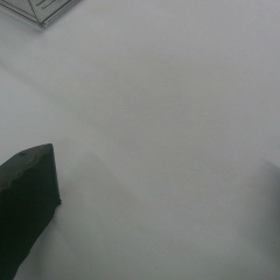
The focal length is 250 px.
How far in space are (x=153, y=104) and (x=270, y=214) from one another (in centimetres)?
6.6

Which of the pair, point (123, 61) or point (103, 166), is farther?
point (123, 61)

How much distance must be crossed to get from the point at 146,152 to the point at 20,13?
11.0 centimetres

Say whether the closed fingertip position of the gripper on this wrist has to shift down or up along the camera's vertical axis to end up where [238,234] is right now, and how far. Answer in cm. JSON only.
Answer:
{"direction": "down", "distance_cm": 2.5}

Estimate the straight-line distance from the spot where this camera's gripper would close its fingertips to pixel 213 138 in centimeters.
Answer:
2.0

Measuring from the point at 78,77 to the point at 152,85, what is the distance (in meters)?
0.04

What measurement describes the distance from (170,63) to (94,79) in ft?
0.13

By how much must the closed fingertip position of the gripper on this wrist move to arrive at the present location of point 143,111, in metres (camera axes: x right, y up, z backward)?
(-0.013, 0.021, -0.003)

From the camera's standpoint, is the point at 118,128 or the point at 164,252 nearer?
the point at 164,252

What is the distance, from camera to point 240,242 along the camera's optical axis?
87mm

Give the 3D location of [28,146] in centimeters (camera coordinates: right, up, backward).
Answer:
(-4.7, -0.3, -10.9)

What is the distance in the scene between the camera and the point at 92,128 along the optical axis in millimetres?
112

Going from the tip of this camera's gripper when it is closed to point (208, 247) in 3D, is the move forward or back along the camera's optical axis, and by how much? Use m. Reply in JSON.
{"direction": "back", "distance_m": 0.025}

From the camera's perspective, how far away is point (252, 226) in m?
0.09

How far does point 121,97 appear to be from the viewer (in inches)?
4.68

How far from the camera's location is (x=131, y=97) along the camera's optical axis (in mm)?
119

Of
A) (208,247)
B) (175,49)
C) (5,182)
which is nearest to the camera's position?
(5,182)

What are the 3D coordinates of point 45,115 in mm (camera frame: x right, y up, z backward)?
(-43, 11, -116)

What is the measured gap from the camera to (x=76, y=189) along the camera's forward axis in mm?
100

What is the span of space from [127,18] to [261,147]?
0.333 ft

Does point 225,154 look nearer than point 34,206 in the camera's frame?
No

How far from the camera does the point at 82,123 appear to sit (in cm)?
11.3

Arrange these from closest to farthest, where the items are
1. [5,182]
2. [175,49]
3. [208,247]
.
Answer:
[5,182] → [208,247] → [175,49]

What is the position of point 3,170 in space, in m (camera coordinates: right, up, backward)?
(-0.038, -0.008, -0.071)

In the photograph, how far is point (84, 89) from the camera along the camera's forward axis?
12.2 cm

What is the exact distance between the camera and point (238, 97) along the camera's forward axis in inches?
4.55
